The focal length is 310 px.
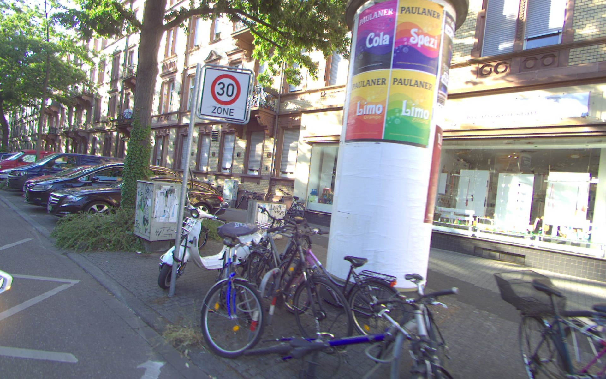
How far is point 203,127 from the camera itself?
18.5 meters

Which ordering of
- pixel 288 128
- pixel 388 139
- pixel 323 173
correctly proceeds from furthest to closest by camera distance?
pixel 288 128 > pixel 323 173 > pixel 388 139

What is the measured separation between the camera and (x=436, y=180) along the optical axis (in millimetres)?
4036

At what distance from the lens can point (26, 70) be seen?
51.1ft

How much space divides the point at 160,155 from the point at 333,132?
14.8 meters

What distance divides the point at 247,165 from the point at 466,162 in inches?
395

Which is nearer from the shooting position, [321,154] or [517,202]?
[517,202]

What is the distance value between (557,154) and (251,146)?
12399 mm

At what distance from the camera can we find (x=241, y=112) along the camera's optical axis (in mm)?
3889

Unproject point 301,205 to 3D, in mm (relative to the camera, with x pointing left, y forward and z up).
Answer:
(125, 12375, -302)

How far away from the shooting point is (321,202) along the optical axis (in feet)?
41.6

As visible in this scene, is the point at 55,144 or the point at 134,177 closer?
the point at 134,177

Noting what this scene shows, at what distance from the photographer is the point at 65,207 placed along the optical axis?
764cm

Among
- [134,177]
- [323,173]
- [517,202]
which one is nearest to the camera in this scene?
[134,177]

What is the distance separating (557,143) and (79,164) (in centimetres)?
1795

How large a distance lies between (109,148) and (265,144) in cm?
2149

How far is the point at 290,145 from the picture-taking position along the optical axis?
14.1 metres

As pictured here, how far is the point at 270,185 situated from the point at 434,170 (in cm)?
1088

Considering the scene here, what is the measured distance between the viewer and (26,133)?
191 feet

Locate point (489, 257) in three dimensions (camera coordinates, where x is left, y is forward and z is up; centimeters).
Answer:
(-508, 853, -157)

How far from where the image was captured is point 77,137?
1390 inches

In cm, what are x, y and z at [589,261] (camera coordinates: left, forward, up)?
(-655, 717, -141)

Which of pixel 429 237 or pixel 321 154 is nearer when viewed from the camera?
pixel 429 237
